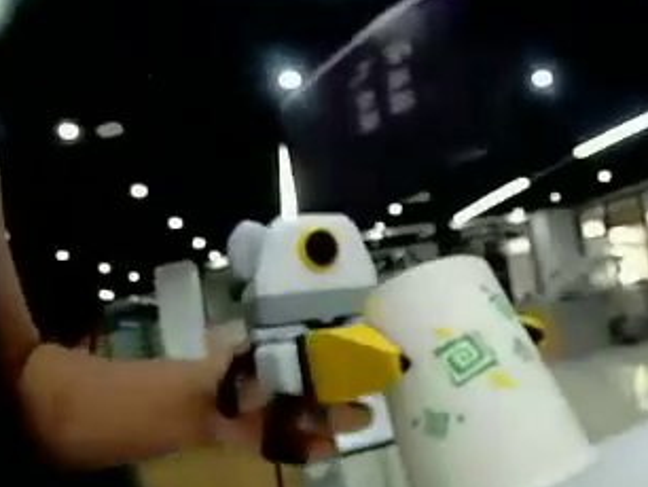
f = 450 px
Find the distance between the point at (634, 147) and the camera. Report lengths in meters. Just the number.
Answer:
4.5
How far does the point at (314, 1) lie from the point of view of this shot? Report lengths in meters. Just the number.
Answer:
2.4
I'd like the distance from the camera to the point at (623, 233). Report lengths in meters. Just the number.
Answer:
4.5
